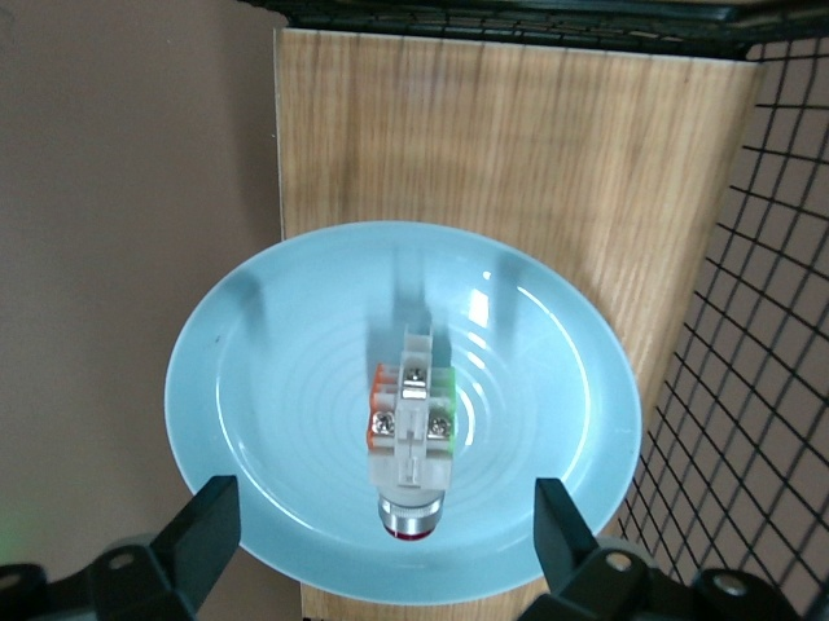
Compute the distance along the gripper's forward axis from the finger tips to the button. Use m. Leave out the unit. 0.006
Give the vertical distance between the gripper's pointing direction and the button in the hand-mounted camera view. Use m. up by 0.022
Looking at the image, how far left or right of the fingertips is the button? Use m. right by 0.008
